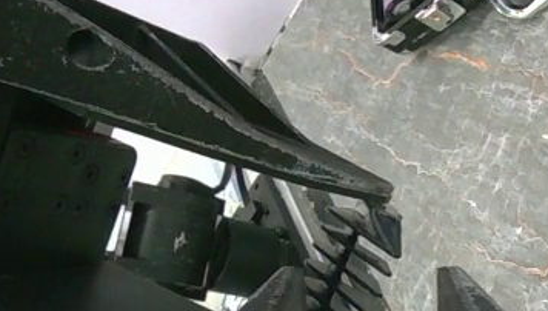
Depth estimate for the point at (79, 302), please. about 6.9in
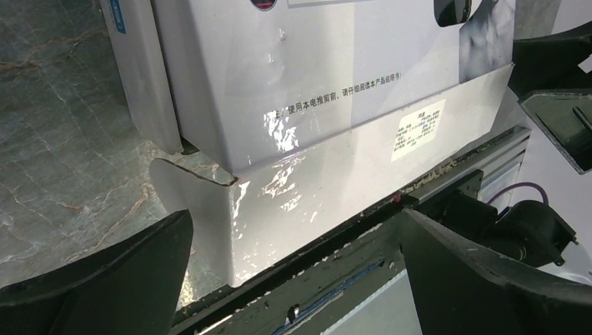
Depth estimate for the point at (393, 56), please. about 7.3in
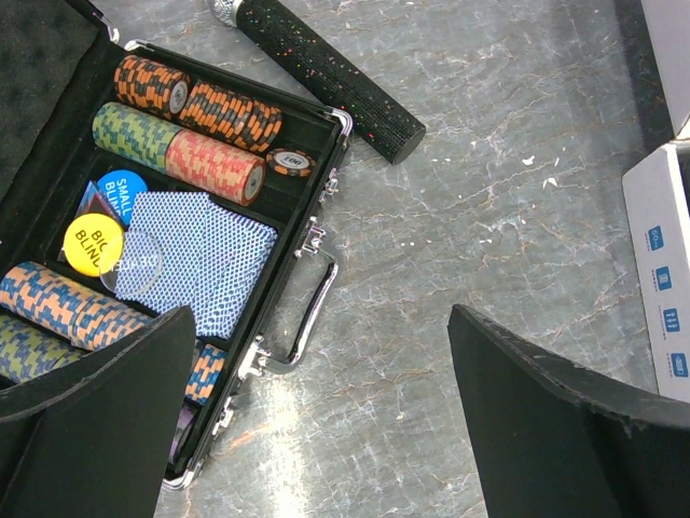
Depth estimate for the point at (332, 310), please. about 14.4in
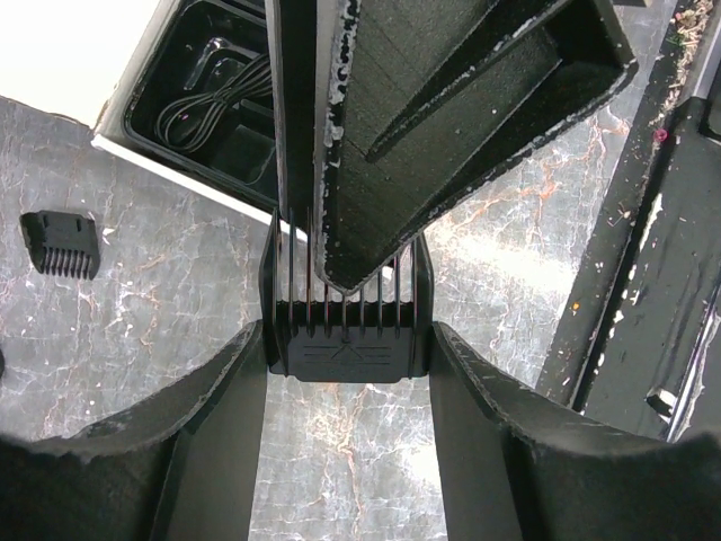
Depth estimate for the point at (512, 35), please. about 3.5in
